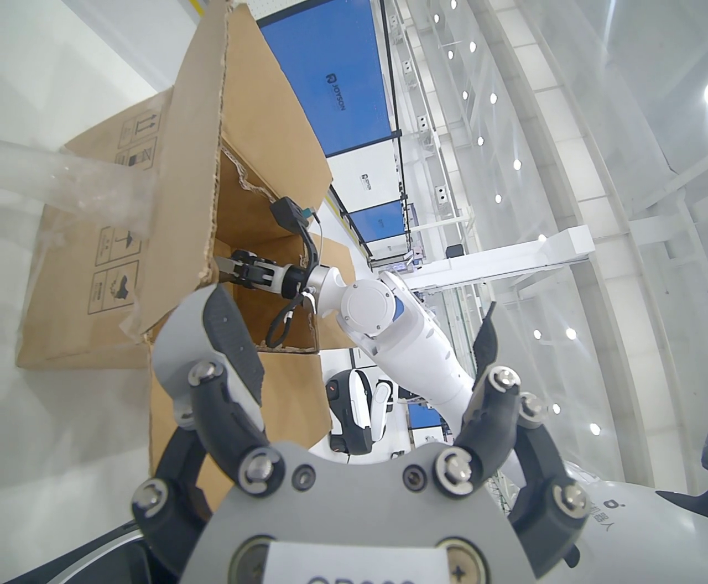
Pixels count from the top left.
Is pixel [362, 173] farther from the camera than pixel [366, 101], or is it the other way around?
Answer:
Pixel [362, 173].
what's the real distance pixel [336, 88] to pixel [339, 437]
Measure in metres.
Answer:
3.06m.
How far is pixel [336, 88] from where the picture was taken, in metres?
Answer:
2.28m.
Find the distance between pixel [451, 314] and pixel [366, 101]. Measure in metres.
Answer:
5.75m.
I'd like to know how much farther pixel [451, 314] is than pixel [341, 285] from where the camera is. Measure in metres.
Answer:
6.72m.
